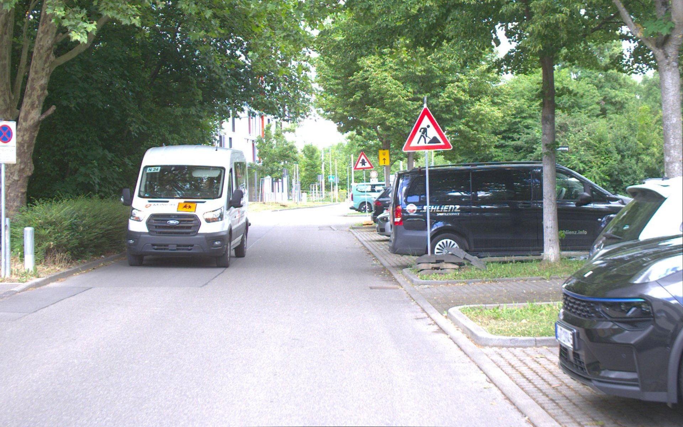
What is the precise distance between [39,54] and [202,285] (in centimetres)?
1302

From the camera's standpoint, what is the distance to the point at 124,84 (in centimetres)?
3154

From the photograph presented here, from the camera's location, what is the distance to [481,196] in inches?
875

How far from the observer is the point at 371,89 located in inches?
1870

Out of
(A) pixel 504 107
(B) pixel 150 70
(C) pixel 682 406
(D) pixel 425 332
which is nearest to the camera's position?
(C) pixel 682 406

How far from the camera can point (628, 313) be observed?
724 cm

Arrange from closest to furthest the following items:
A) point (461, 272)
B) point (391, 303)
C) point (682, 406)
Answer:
point (682, 406) < point (391, 303) < point (461, 272)

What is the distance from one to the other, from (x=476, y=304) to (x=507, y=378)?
236 inches

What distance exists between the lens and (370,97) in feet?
164

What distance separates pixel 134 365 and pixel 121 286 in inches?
338

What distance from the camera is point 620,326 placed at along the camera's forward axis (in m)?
7.19

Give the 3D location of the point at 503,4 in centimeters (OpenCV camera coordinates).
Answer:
(248, -307, 1838)

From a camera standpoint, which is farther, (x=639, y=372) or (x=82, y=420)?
(x=82, y=420)

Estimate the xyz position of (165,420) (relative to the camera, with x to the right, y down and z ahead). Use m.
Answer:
(-1.16, 1.40, 8.12)

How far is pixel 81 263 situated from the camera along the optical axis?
2263 cm

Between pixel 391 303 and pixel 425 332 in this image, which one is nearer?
pixel 425 332

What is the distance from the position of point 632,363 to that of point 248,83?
3114 cm

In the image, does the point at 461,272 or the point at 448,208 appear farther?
the point at 448,208

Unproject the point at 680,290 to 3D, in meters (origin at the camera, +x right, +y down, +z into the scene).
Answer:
(1.92, 0.45, 6.85)

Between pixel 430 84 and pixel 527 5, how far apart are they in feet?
97.6

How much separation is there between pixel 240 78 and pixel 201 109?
202 centimetres

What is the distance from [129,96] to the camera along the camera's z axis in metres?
32.0

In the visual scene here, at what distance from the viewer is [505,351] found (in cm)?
1124
